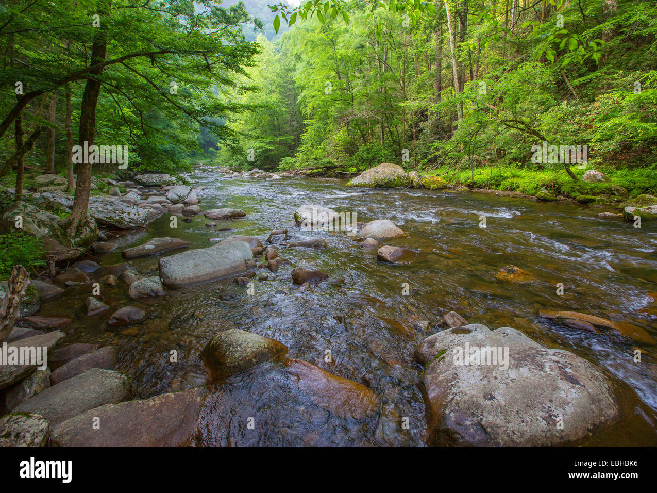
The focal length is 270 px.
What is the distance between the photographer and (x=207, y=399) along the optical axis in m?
2.60

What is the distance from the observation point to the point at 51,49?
21.8 ft

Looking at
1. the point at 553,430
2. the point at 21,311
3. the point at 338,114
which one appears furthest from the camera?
the point at 338,114

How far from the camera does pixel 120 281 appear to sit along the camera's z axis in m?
5.06

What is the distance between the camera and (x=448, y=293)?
4502 mm

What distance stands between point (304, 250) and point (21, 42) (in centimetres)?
627

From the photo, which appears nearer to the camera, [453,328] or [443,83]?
[453,328]

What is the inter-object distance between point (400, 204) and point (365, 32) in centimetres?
1303

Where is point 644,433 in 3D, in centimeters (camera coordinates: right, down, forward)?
(247, 146, 213)

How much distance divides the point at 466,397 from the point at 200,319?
3.46 metres

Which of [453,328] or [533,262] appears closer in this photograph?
[453,328]

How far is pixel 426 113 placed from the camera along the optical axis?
55.6 ft

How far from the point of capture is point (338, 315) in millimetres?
4000

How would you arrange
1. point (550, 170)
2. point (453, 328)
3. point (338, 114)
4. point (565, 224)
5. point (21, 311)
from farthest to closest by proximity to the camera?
point (338, 114) → point (550, 170) → point (565, 224) → point (21, 311) → point (453, 328)

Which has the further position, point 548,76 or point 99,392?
point 548,76

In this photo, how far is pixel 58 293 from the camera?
179 inches

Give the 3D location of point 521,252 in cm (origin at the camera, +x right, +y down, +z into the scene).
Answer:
(426, 14, 603)

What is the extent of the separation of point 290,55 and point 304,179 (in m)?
23.8

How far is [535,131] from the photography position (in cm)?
1025

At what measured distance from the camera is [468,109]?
472 inches

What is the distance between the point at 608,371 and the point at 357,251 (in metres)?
4.41

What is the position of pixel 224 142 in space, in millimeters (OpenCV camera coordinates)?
(-2396, -2412, 6311)

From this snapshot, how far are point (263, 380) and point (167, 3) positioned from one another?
531 inches
